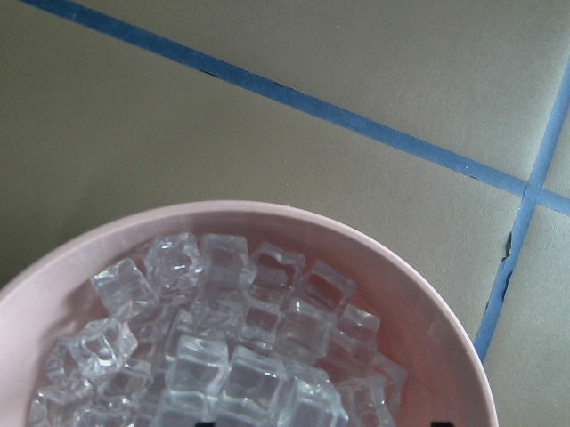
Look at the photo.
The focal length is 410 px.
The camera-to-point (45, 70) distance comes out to 22 centimeters.
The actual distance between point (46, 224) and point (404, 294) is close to 19 centimeters.
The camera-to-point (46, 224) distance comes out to 22 centimeters.
